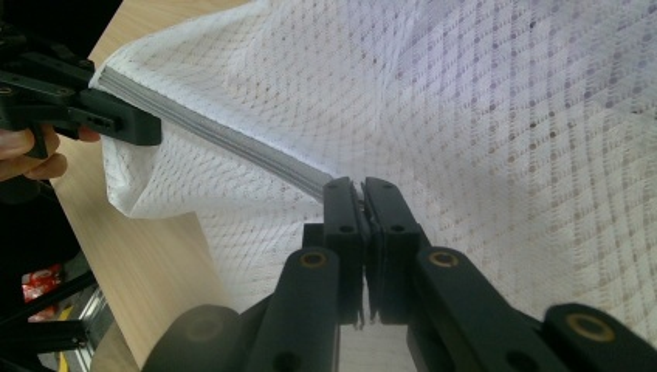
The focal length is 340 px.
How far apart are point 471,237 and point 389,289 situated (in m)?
0.076

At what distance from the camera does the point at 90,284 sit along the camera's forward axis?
4.394 ft

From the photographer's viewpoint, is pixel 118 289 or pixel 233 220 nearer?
pixel 233 220

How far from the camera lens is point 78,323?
1.355 metres

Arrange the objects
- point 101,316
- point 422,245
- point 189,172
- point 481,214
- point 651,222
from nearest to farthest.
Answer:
point 422,245 < point 651,222 < point 481,214 < point 189,172 < point 101,316

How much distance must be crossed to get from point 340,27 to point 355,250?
5.87 inches

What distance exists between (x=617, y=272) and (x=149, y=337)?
25.2cm

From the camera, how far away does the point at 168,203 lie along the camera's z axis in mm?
178

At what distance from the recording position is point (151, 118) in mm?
162

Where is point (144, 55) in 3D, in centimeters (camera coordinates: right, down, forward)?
(-8.9, -6.4, 16.3)

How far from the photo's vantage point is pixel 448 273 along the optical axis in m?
0.064

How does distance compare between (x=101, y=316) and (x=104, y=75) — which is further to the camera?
(x=101, y=316)

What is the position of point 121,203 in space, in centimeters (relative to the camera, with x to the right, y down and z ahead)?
(-10.7, 1.0, 17.4)

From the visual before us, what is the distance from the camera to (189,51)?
0.593ft

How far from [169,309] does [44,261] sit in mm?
1419

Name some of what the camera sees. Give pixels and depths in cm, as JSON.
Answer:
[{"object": "zipper", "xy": [233, 140], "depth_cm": 14.3}]

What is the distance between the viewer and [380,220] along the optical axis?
0.260 ft

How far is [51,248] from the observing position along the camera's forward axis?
4.013 ft
